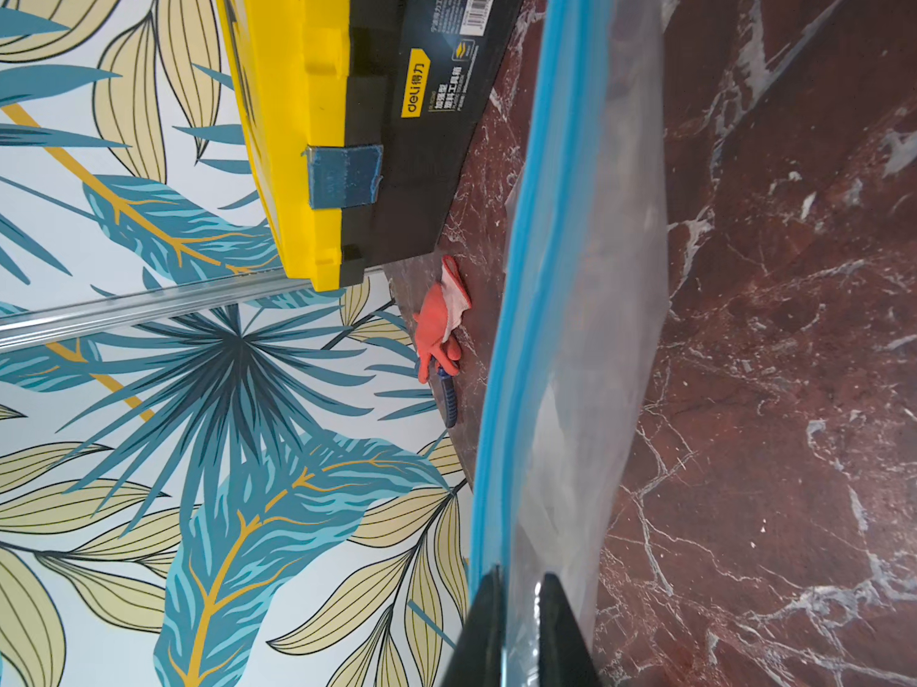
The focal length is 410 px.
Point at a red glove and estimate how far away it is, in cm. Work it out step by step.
Location: (434, 315)
Edges: (431, 287), (439, 364)
Span in pixels = sqrt((439 - 431)**2 + (364 - 287)**2) = 77 px
True span ~ 10.0 cm
Distance from the camera = focal length * true span / span in pixels = 410 * 10.0 / 77 = 53.2 cm
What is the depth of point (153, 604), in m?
0.565
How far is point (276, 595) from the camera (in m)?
0.620
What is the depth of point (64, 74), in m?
0.391
